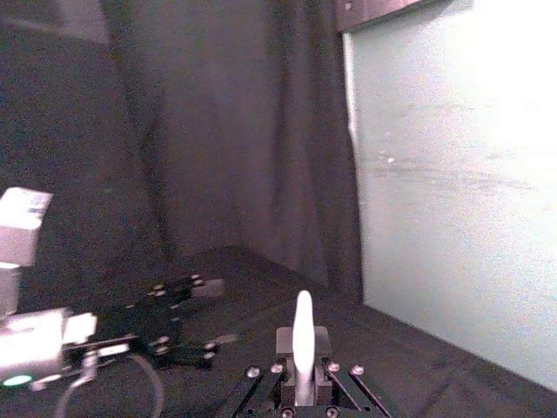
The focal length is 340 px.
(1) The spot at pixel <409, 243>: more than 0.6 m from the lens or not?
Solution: Yes
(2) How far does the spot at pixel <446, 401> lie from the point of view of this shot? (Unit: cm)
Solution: 35.1 cm.
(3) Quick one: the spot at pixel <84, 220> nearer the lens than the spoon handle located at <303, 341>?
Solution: No
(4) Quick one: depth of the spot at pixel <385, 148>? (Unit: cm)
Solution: Looks like 79.8 cm.
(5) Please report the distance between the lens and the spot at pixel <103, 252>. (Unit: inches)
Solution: The camera is 28.3 in from the spot at pixel <103, 252>.
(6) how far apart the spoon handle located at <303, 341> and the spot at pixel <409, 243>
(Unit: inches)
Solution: Around 28.7 in.
